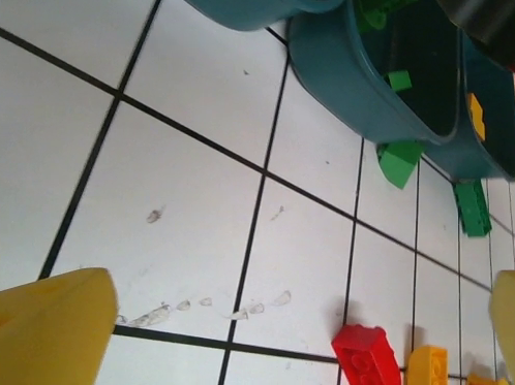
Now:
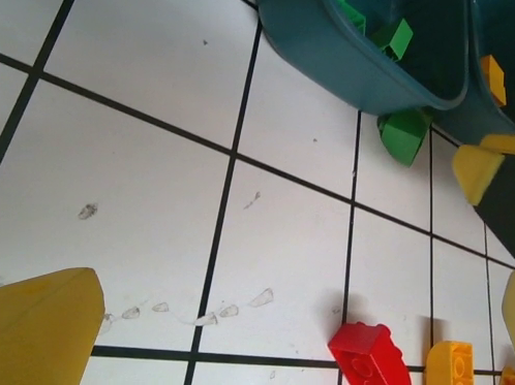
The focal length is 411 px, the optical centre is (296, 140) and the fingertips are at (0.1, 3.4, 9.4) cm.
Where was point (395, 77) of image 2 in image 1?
[400, 112]
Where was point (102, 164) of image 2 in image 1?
[166, 176]
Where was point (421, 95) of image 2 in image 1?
[420, 129]
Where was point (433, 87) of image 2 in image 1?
[428, 122]
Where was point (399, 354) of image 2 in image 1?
[392, 352]
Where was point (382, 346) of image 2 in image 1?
[379, 344]
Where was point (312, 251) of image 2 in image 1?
[322, 260]
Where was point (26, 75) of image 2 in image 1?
[112, 97]
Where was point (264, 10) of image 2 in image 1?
[294, 46]
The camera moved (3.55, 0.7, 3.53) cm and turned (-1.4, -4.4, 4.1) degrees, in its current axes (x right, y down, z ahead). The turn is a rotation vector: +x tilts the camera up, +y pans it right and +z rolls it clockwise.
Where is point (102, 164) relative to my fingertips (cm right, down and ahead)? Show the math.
In image 1: (166, 176)
Lens distortion: small
Corrected for the turn = (166, 176) rotated by (1.4, 4.4, -4.1) degrees = (203, 173)
Parallax in x = 203 - 102 = 101 px
Pixels from centre = 203 - 296 = -93 px
Depth = (focal length * move right - pixels from centre * move ahead) / parallax = (411 * 3.55 - (-93) * 3.53) / 101 = (1459.05 - (-328.29)) / 101 = 1787.34 / 101 = 17.7 cm
Right of the camera = (x - centre x) * depth / focal length = (102 - 296) * 17.7 / 411 = -8.4 cm
Down from the camera = (y - centre y) * depth / focal length = (164 - 140) * 17.7 / 411 = 1.0 cm
From the fingertips = (right, down, depth) - fingertips = (-8.4, 1.0, 17.7) - (0.1, 3.4, 9.4) = (-8.5, -2.4, 8.3) cm
Is that point where the fingertips would close? no
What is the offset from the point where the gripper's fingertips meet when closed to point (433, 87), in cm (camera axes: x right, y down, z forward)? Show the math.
In image 1: (428, 122)
Lens distortion: small
Corrected for the turn = (428, 122) rotated by (1.4, 4.4, -4.1) degrees = (462, 100)
Parallax in x = 462 - 433 = 29 px
Pixels from centre = 462 - 296 = 166 px
Depth = (focal length * move right - pixels from centre * move ahead) / parallax = (411 * 3.55 - 166 * 3.53) / 29 = (1459.05 - 585.98) / 29 = 873.07 / 29 = 30.1 cm
Right of the camera = (x - centre x) * depth / focal length = (433 - 296) * 30.1 / 411 = 10.0 cm
Down from the camera = (y - centre y) * depth / focal length = (87 - 140) * 30.1 / 411 = -3.9 cm
From the fingertips = (right, down, depth) - fingertips = (10.0, -3.9, 30.1) - (0.1, 3.4, 9.4) = (9.9, -7.3, 20.7) cm
Is that point where the fingertips would close? no
